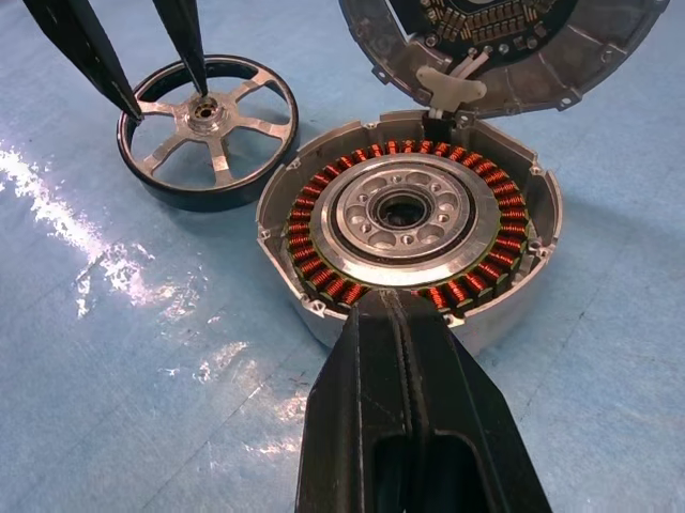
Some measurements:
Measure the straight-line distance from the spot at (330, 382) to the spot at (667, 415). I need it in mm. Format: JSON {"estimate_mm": 110}
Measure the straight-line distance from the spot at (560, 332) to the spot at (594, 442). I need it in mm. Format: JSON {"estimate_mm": 34}
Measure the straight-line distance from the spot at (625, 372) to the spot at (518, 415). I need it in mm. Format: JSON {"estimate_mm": 36}
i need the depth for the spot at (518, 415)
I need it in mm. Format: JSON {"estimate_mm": 126}
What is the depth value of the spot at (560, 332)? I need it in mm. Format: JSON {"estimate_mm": 139}
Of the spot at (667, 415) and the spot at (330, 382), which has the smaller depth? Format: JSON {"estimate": "spot at (330, 382)"}
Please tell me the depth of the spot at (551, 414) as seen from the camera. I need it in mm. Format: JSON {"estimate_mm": 125}
